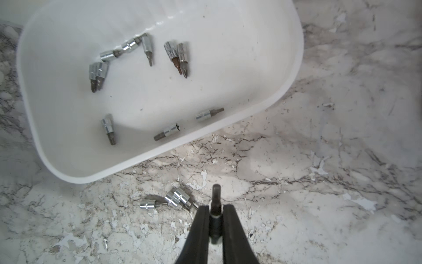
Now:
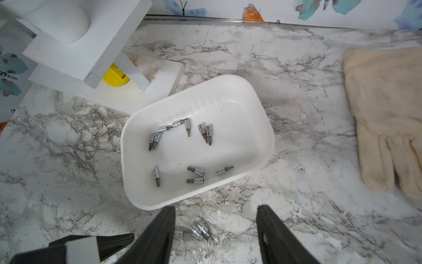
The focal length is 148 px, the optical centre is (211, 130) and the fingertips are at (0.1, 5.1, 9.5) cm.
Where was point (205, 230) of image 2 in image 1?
[185, 198]
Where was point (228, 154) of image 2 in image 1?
[215, 90]
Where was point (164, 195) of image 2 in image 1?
[123, 156]
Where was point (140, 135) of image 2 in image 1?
[71, 67]
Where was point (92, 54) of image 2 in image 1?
out of view
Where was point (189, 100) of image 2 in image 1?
out of view
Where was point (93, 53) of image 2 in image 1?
out of view
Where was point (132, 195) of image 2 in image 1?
[58, 164]
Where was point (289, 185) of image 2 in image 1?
[308, 131]
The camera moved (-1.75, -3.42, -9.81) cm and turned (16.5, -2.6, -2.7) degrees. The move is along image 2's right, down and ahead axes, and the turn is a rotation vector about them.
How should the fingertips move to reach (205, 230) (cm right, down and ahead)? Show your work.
In image 1: (185, 198)
Lens distortion: small, but non-square pixels can throw off triangulation
Estimated depth: about 24.6 cm
Right of the camera: about -1.1 cm
Down from the camera: about 15.4 cm
Offset = (right, down, depth) - fingertips = (-1.1, 15.4, 24.6) - (0.1, 5.1, 9.5) = (-1.2, 10.3, 15.1) cm
Between the fingers? no
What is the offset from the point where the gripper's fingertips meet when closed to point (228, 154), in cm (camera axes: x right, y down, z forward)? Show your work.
In image 1: (215, 90)
Lens distortion: small, but non-square pixels can throw off triangulation
Estimated depth: about 28.1 cm
Right of the camera: about 3.1 cm
Down from the camera: about 4.1 cm
Offset = (right, down, depth) - fingertips = (3.1, 4.1, 28.1) - (0.1, 5.1, 9.5) = (3.0, -1.0, 18.6) cm
Between the fingers? no
